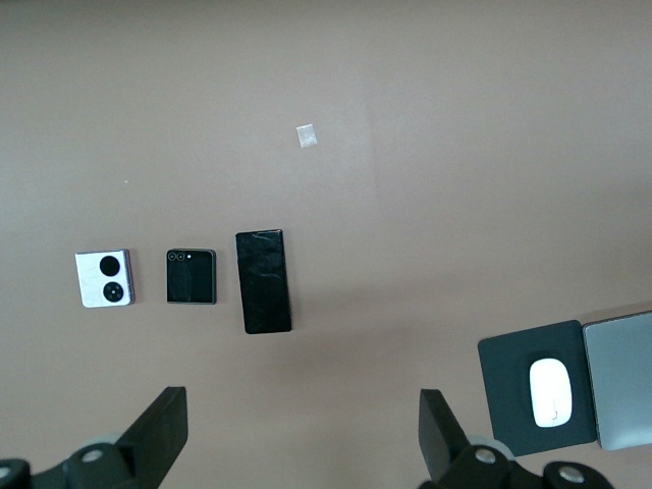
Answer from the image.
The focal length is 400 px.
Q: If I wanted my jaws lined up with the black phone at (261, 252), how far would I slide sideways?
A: left 3.6 inches
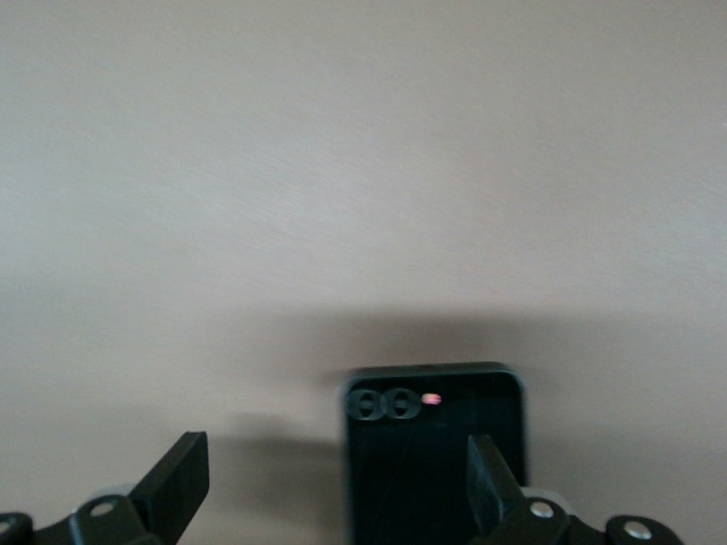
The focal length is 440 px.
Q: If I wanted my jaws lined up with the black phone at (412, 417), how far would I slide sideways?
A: right 1.1 inches
